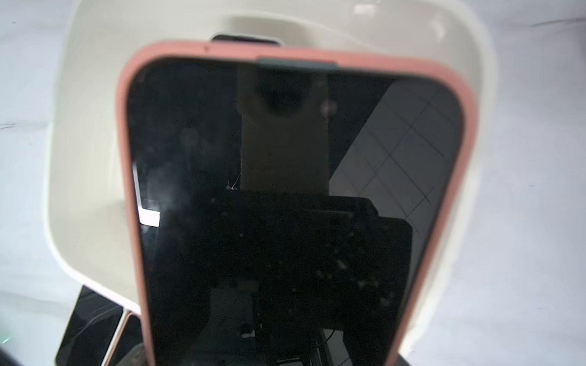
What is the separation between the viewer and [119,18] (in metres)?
0.274

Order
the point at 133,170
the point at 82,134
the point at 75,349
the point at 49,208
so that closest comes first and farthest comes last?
the point at 133,170 < the point at 49,208 < the point at 82,134 < the point at 75,349

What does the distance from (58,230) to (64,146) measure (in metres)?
0.081

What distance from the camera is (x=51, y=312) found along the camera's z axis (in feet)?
1.077

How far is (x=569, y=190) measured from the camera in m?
0.250

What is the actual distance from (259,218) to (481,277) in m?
0.272

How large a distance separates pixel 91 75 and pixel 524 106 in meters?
0.412

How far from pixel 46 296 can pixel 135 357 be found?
416 millimetres

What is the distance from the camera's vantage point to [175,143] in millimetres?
55

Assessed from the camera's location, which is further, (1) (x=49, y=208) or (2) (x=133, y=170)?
(1) (x=49, y=208)

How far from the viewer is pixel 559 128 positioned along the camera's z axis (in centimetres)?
25.3

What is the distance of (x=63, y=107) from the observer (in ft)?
0.820

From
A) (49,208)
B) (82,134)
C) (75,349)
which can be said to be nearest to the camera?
(49,208)

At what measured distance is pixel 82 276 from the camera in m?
0.231

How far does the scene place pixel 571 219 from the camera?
249 mm

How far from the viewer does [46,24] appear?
340mm

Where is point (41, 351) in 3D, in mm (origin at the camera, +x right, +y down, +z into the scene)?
(-362, 225, 329)

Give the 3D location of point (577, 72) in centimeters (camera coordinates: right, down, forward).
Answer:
(22.8, -8.2, 25.3)

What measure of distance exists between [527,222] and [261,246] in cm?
28.1

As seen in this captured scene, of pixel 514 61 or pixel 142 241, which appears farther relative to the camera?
pixel 514 61

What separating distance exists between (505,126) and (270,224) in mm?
275

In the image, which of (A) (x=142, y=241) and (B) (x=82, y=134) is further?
(B) (x=82, y=134)

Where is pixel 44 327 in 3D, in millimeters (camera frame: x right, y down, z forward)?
(-354, 192, 329)
